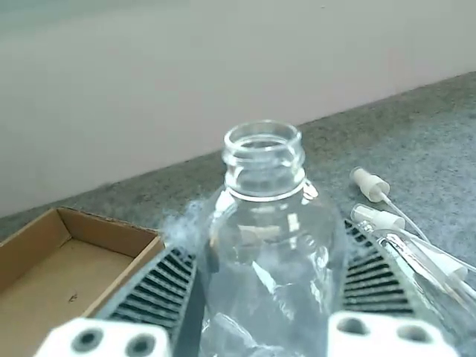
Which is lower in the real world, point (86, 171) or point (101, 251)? Point (101, 251).
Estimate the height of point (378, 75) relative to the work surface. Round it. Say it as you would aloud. Four centimetres.
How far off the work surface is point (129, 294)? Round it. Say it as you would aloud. Fifteen centimetres.
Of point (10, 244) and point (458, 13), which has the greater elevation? Point (458, 13).
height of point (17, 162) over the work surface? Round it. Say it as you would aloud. Six centimetres.
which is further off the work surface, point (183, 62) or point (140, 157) Point (183, 62).
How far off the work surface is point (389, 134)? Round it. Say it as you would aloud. Zero centimetres.
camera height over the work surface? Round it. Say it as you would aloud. Twenty-two centimetres.
